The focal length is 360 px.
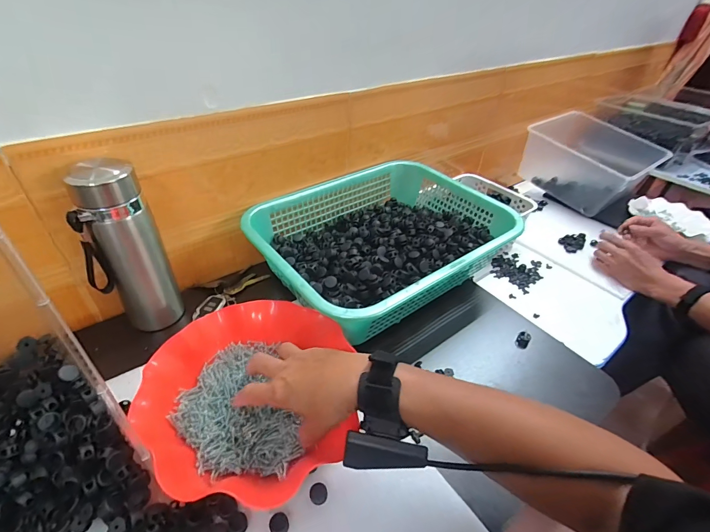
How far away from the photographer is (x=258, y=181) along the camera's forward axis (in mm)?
577

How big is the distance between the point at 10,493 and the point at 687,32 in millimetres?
2537

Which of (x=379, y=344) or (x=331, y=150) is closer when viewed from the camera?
(x=379, y=344)

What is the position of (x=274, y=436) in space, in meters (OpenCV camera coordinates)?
(-0.082, 0.174, 0.366)

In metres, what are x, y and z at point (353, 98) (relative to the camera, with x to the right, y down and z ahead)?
(-0.002, -0.276, 0.589)

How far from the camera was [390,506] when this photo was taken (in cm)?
34.2

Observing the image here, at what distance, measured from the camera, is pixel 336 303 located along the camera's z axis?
17.98 inches

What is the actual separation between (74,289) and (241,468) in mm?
346

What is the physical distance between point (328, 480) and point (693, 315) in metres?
0.81

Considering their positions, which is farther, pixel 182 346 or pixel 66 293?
pixel 66 293

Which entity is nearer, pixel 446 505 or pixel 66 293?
pixel 446 505

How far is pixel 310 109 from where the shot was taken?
1.837ft

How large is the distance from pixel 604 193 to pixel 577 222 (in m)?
0.10

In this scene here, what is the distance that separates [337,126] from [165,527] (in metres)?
0.57

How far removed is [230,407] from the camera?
387 millimetres

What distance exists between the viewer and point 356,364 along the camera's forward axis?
0.31m

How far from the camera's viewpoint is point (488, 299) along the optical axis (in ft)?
1.97

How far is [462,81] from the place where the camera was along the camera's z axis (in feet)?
2.48

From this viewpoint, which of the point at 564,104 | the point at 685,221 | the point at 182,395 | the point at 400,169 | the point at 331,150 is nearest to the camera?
the point at 182,395

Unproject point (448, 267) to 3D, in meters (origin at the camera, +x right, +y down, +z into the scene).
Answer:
(0.125, 0.001, 0.482)

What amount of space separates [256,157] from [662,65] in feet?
6.66

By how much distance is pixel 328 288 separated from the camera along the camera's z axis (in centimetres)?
48.5

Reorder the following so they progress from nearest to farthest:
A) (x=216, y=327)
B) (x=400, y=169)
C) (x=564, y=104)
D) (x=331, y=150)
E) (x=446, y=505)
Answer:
(x=446, y=505), (x=216, y=327), (x=331, y=150), (x=400, y=169), (x=564, y=104)
